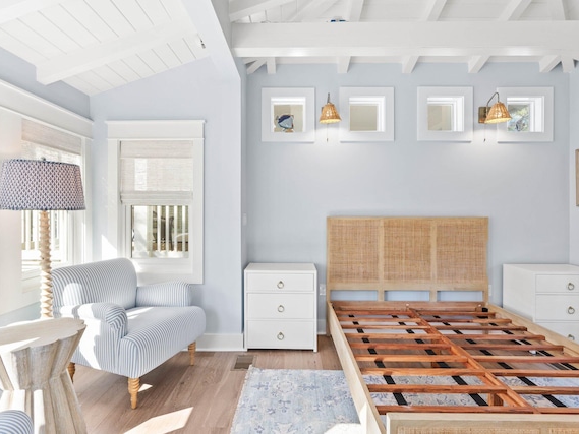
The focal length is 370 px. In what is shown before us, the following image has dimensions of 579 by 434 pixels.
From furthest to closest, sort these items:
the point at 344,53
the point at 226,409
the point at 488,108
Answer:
the point at 488,108, the point at 344,53, the point at 226,409

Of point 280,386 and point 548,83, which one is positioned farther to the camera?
point 548,83

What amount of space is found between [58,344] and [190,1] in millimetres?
1802

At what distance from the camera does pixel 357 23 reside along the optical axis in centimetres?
269

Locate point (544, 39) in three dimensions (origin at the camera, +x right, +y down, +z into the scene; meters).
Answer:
(1.83, -1.28, 2.68)

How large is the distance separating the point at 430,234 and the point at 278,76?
212cm

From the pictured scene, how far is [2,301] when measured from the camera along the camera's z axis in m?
2.27

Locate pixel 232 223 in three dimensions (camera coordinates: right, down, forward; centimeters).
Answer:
(-50, 5, 322)

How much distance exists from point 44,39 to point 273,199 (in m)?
2.15

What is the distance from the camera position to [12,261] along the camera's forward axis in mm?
2357

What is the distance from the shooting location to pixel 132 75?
10.3 ft

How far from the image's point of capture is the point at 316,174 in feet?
12.0

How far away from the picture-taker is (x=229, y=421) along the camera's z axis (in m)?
2.13

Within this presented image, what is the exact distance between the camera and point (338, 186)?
3.66 metres

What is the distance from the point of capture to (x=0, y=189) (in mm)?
1918

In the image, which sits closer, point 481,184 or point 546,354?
point 546,354

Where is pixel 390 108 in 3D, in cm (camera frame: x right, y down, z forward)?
(98, -106, 364)

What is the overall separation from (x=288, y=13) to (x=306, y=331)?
8.76 feet

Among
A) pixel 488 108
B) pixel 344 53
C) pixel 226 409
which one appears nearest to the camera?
pixel 226 409

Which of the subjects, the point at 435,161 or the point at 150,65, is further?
the point at 435,161

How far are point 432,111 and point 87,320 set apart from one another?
3514 mm

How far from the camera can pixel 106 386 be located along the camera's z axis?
99.7 inches

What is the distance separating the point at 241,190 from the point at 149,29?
1.38 meters
